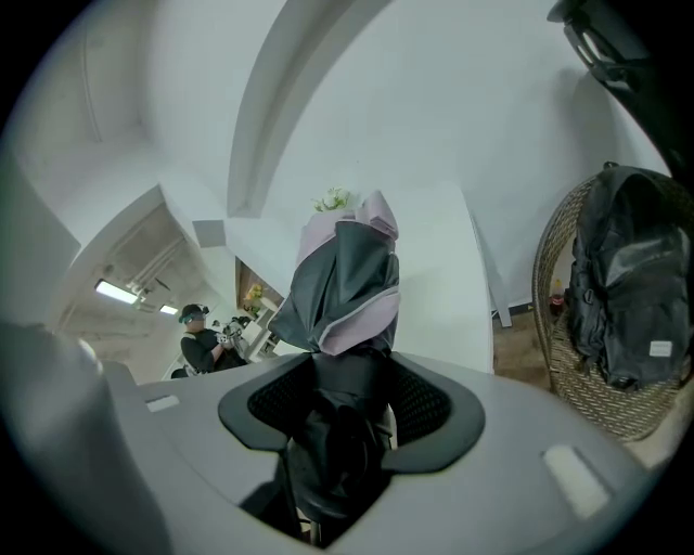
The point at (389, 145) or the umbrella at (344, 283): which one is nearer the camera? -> The umbrella at (344, 283).
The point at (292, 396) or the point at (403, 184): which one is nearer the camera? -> The point at (292, 396).
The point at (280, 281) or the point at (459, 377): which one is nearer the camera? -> The point at (459, 377).
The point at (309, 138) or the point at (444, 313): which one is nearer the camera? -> The point at (444, 313).
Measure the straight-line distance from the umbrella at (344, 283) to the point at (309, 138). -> 26.9 inches.
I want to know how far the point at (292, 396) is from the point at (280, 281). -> 44.6 inches.
